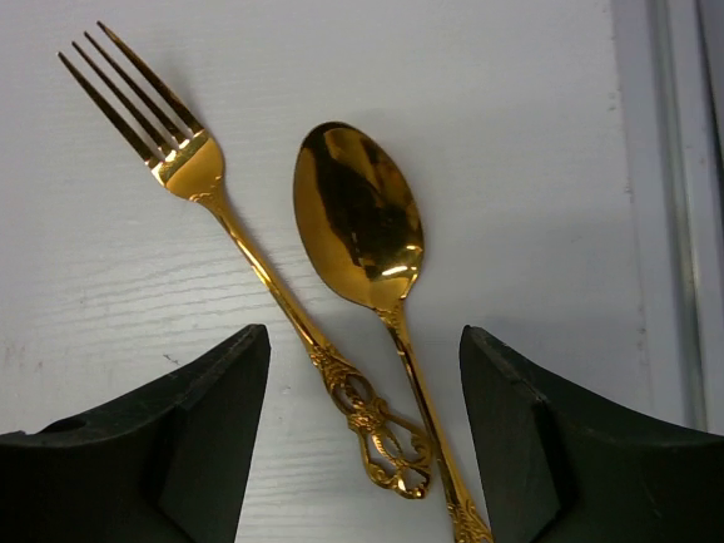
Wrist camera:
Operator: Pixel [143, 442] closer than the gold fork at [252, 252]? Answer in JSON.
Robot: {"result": true}
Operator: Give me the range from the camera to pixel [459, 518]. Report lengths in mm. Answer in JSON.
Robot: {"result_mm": 180}
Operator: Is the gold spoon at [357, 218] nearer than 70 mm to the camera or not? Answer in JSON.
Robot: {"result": false}
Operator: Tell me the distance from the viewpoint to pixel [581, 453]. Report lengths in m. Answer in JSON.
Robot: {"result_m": 0.063}
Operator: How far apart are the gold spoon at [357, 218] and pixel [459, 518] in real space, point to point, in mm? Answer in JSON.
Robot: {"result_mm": 115}
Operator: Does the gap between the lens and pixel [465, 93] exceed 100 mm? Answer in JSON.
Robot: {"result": true}
